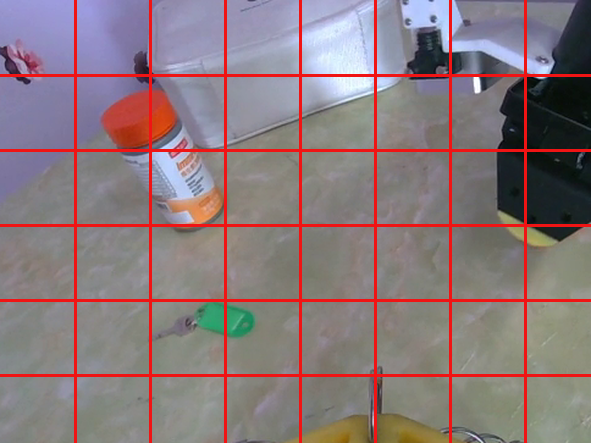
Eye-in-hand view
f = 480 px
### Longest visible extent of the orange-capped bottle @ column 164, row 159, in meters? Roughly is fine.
My estimate is 0.11 meters.

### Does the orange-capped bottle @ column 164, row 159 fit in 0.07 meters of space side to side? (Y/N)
Y

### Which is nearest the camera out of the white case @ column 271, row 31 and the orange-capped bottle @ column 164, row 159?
That would be the orange-capped bottle.

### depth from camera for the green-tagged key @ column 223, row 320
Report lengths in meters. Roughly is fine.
I'd estimate 0.34 meters.

